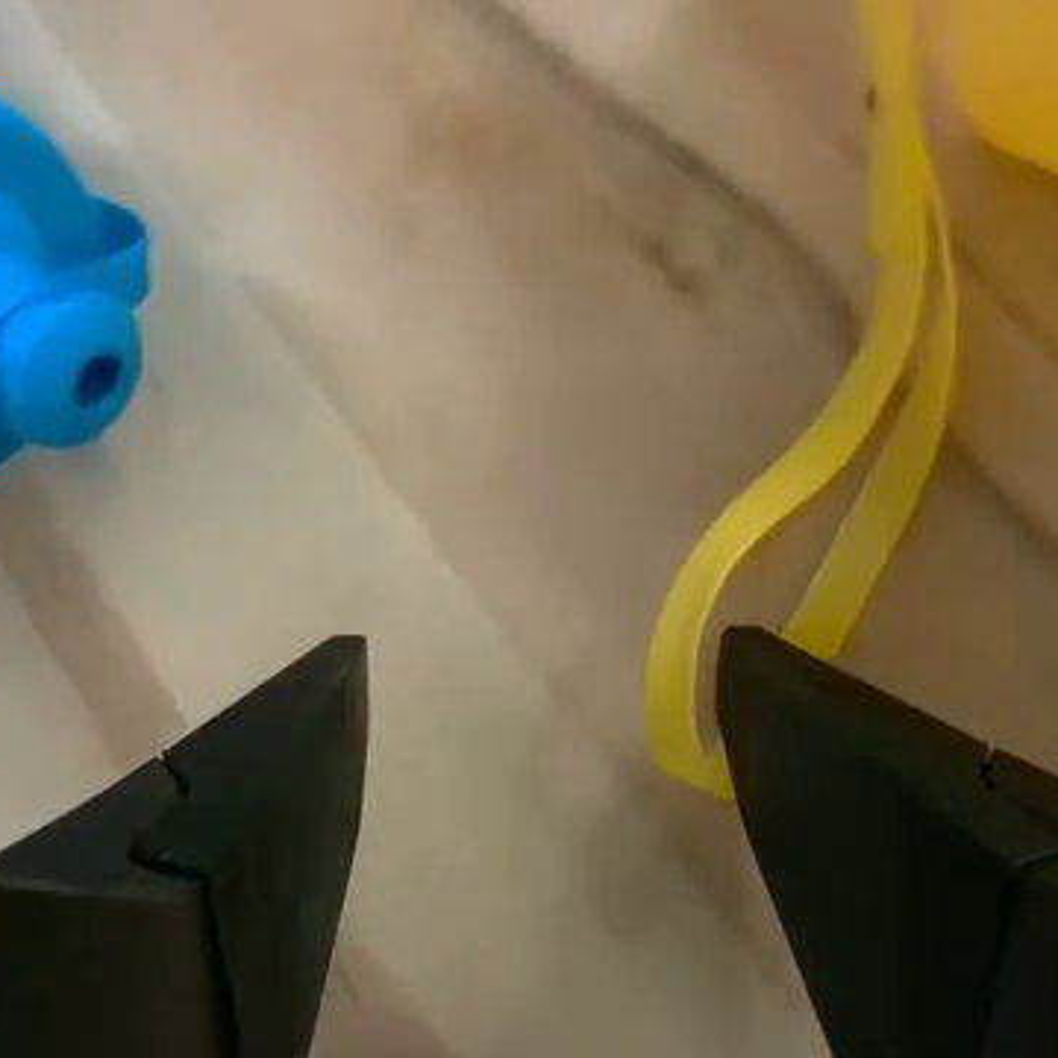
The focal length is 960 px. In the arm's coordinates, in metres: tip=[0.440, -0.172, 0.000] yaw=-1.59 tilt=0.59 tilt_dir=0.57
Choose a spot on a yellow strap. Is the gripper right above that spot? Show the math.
Yellow strap: pixel (877, 524)
Spot straight below the gripper: (588, 681)
Error right in the picture ≈ 0.035 m
Error up in the picture ≈ 0.018 m
Picture right, in the arm's axes = (cos(yaw), sin(yaw)) = (cos(-1.59), sin(-1.59)) = (-0.019, -1.000)
Picture up, in the arm's axes = (-sin(yaw), cos(yaw)) = (1.000, -0.019)
Move = error right × picture right + error up × picture up = 0.035 × (-0.019, -1.000) + 0.018 × (1.000, -0.019) = (0.017, -0.035) m
New position = tip + move = (0.440, -0.172) + (0.017, -0.035) = (0.457, -0.207) m
Distance to move = √(0.017² + (-0.035)²) = 0.039 m
Lined up (within 0.02 m)? 0.039 ≥ 0.02, so no
